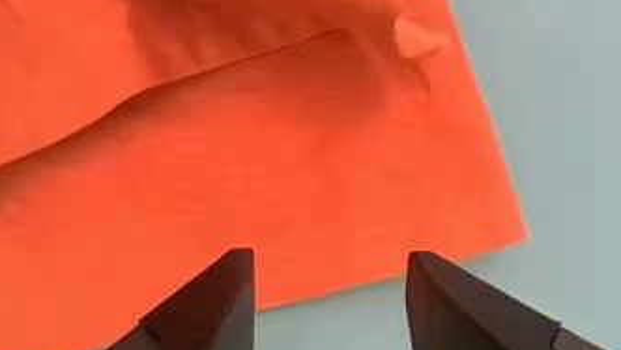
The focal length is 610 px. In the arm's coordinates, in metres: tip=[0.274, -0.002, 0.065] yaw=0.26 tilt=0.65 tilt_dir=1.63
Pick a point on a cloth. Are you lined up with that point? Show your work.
Cloth: pixel (98, 77)
Going straight down, the gripper lands at: (272, 302)
Error right in the picture ≈ -0.054 m
Error up in the picture ≈ 0.063 m
Picture right, in the arm's axes = (cos(yaw), sin(yaw)) = (cos(0.26), sin(0.26)) = (0.966, 0.257)
Picture up, in the arm's axes = (-sin(yaw), cos(yaw)) = (-0.257, 0.966)
Move = error right · picture right + error up · picture up = -0.054 · (0.966, 0.257) + 0.063 · (-0.257, 0.966) = (-0.068, 0.047) m
Goal = tip + move = (0.274, -0.002) + (-0.068, 0.047) = (0.206, 0.045) m
Length of the move = √((-0.068)² + 0.047²) = 0.083 m
Lined up (within 0.02 m)? 0.083 ≥ 0.02, so no
